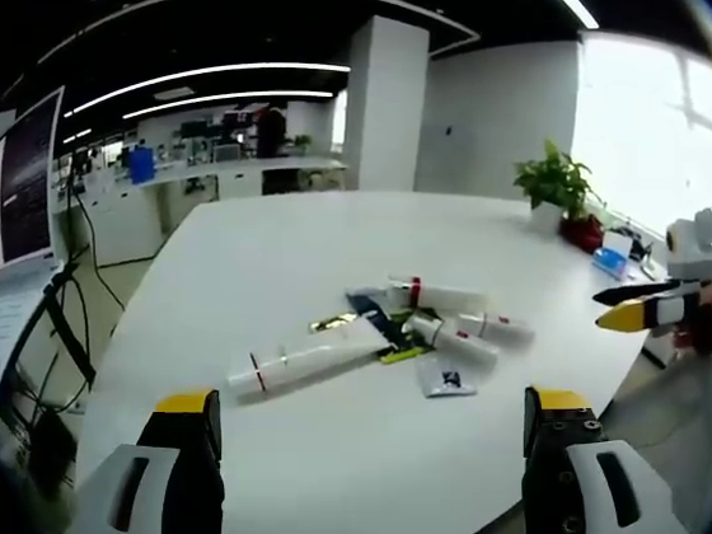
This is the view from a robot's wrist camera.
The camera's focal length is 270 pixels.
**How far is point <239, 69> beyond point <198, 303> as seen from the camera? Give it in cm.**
337.4

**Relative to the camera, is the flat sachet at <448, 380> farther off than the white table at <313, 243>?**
no

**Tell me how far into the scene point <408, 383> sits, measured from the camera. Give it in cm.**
27.0

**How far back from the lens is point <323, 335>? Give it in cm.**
30.0

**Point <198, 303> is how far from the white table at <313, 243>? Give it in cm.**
29.6

